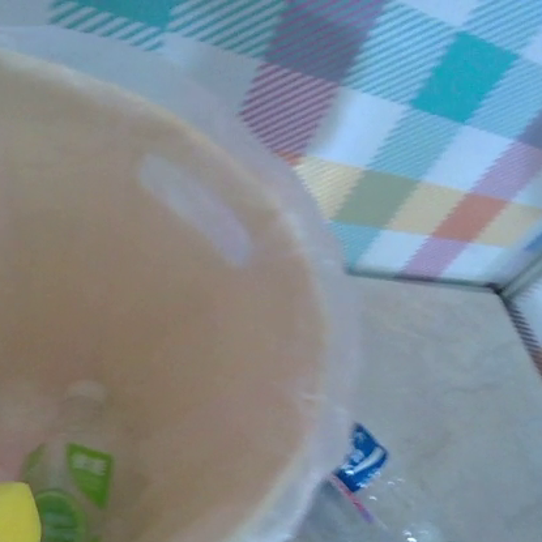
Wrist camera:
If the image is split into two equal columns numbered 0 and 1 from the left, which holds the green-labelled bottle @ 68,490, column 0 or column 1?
column 0

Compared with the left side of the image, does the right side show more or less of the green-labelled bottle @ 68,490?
less

